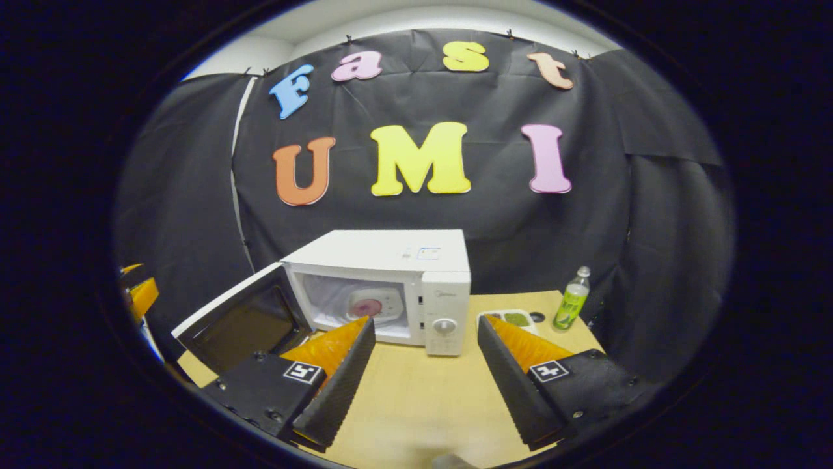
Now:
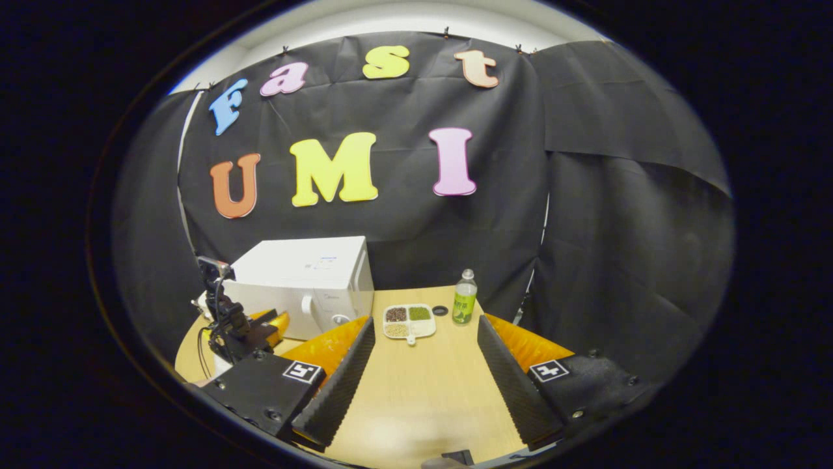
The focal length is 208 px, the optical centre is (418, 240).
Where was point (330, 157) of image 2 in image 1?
[418, 145]
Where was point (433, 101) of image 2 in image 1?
[519, 98]
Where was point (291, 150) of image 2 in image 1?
[373, 135]
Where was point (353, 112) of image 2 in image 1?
[439, 102]
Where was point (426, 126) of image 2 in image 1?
[516, 121]
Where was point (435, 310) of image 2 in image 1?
[531, 316]
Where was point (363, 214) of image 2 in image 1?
[452, 208]
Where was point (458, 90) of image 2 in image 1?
[540, 89]
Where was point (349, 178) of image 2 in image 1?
[438, 168]
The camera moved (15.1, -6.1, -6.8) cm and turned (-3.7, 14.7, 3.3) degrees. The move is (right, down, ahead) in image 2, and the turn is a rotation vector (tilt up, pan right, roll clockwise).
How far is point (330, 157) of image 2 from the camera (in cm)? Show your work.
In image 1: (418, 145)
Lens distortion: too large to triangulate
Depth ≈ 70.9 cm
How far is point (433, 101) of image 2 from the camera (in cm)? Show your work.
In image 1: (519, 98)
Lens distortion: too large to triangulate
Depth ≈ 64.7 cm
